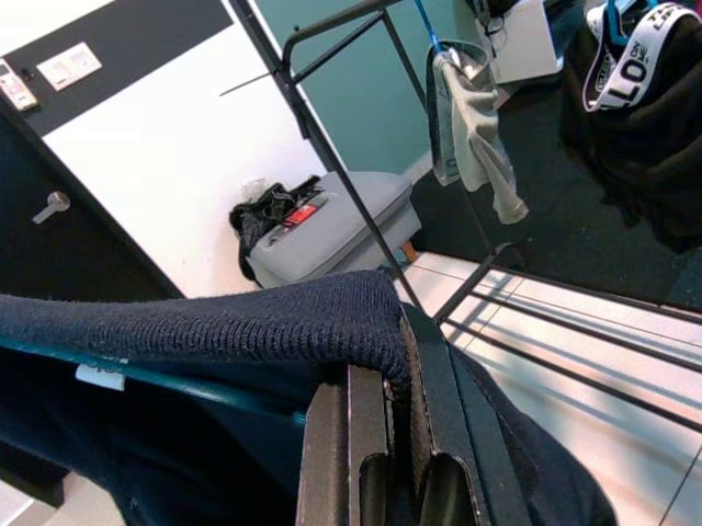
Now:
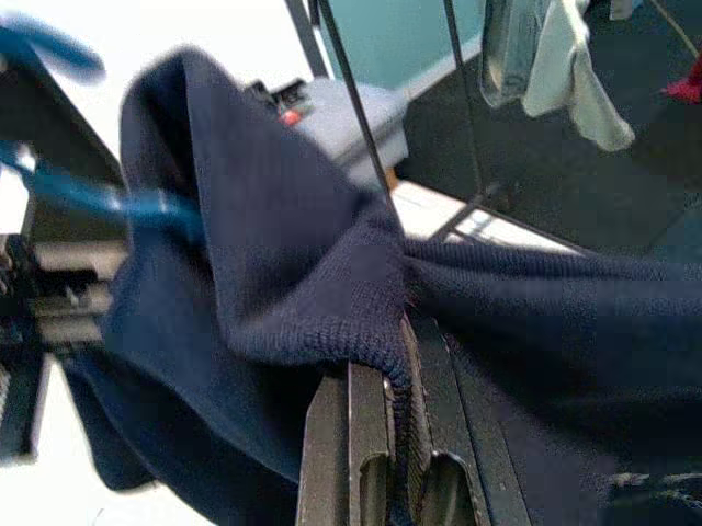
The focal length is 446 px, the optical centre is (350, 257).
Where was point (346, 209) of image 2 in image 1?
hidden
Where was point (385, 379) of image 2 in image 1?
on the gripper
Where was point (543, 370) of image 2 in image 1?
hidden
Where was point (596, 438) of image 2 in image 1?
hidden
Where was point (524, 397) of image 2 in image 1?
hidden
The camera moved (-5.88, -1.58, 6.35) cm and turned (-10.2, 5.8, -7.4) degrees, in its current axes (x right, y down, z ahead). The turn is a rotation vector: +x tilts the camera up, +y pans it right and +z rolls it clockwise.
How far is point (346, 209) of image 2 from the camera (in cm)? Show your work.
Same point in image 1: hidden, so can't triangulate
Estimated depth ≈ 12.4 cm
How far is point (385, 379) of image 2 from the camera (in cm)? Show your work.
Same point in image 1: it moves with the camera, so can't triangulate
Estimated depth ≈ 7.3 cm
